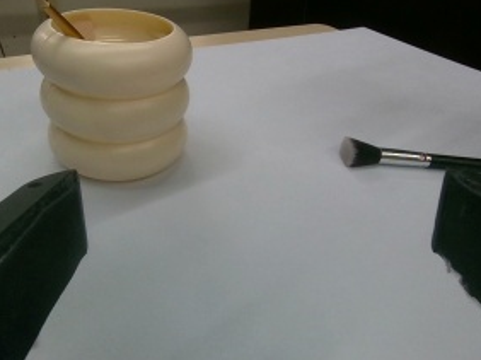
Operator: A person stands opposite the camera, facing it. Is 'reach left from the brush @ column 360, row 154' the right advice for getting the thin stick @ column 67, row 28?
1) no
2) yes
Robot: 1
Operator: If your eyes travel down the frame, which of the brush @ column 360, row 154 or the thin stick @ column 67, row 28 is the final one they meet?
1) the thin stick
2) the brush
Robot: 2
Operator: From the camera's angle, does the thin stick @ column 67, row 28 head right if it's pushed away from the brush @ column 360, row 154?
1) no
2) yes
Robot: 1
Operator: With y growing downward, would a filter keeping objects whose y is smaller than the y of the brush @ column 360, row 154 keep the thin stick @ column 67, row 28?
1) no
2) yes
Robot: 2
